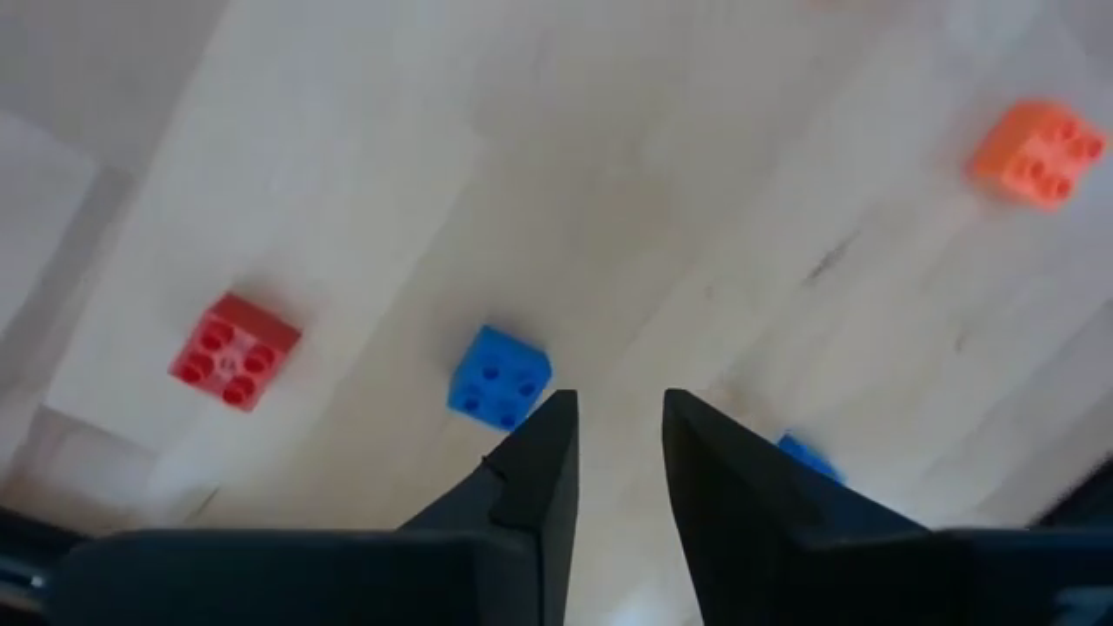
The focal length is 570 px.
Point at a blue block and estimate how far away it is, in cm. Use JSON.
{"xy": [499, 376], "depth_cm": 22.4}
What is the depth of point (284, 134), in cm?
19.5
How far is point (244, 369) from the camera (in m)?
0.205
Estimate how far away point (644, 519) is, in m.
0.292
